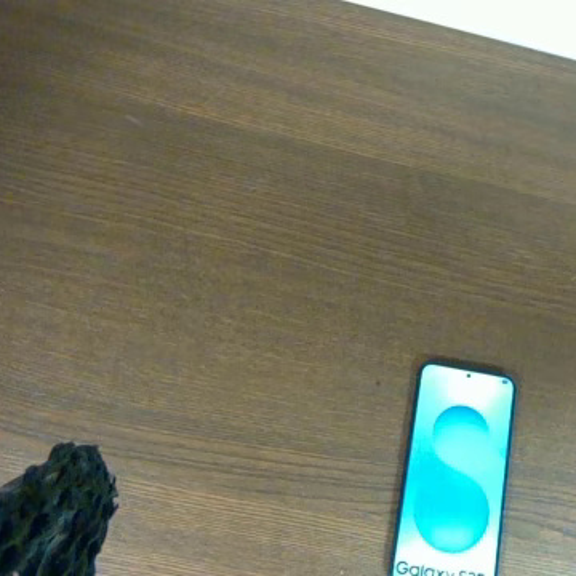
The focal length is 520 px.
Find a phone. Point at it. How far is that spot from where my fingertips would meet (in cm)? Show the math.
Where the fingertips would meet: pixel (354, 472), depth ≈ 9.5 cm
Phone: pixel (460, 445), depth ≈ 38.3 cm
Forward = object depth − fingertip depth = 38.3 − 9.5 = 28.8 cm
Right of the fingertips ≈ 7.5 cm
Down from the fingertips ≈ 8.2 cm
Straight-line distance = √(forward² + right² + down²) = √(28.8² + 7.5² + 8.2²) = 30.9 cm
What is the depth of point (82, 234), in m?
0.393
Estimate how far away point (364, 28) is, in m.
0.466
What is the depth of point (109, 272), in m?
0.389
